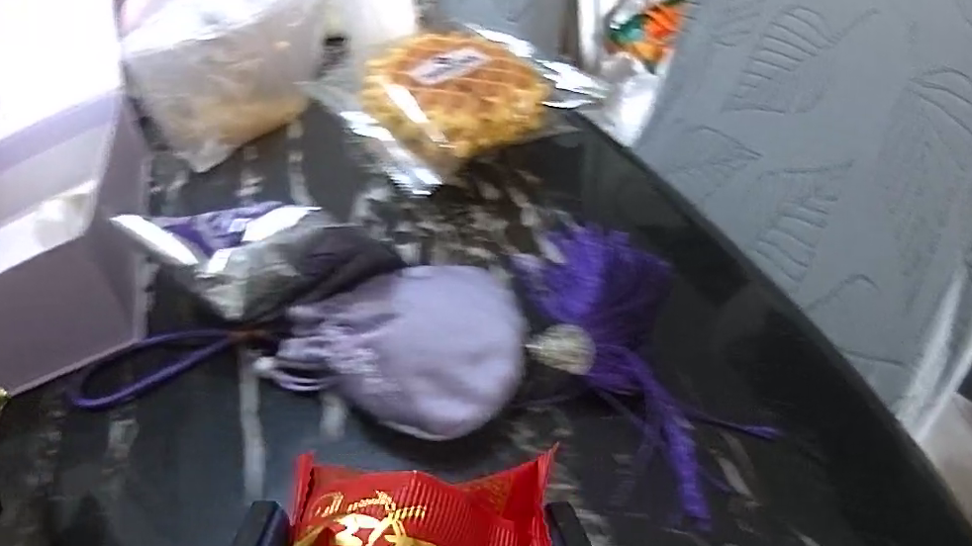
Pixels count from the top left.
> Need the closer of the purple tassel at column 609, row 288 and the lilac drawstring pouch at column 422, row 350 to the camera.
the lilac drawstring pouch
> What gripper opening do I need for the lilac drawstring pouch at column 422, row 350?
7.3 centimetres
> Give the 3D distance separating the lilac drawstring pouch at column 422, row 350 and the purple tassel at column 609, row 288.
8.4 centimetres
